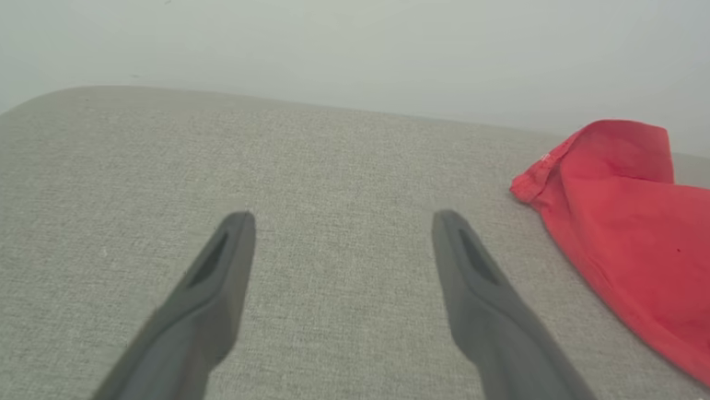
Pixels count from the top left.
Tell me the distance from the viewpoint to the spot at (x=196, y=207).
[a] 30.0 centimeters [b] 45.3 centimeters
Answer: a
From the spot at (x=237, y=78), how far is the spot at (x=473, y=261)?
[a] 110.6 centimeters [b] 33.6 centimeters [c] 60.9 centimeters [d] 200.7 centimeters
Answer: c
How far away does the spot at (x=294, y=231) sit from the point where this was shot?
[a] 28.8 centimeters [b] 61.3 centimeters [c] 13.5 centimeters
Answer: a
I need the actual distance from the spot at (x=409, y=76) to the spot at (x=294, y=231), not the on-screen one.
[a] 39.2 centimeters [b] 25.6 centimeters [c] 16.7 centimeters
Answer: a
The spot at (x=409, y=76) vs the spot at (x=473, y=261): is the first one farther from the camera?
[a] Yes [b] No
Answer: a
